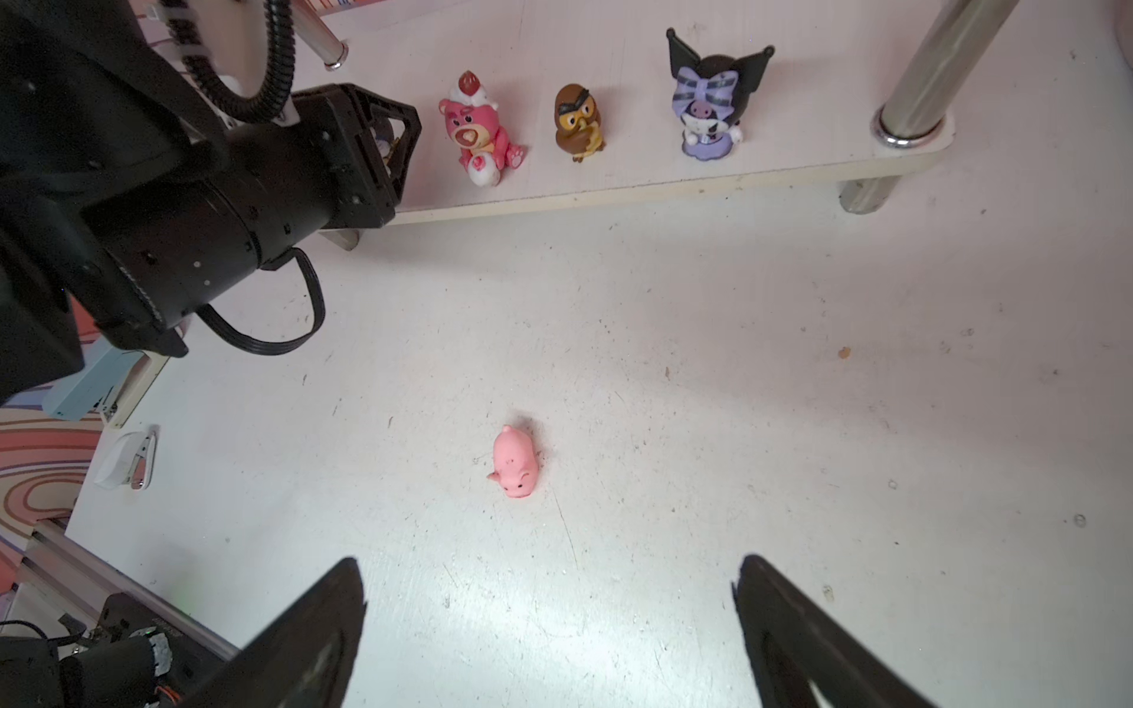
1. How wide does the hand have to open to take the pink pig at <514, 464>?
It's about 3.6 centimetres across.
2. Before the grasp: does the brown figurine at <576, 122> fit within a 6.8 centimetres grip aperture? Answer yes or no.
yes
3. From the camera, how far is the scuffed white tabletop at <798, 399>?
Roughly 26.4 centimetres from the viewpoint.
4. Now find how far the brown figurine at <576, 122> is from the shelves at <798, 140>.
Looks like 13.4 centimetres.
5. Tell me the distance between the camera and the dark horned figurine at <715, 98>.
20.4 centimetres or so.
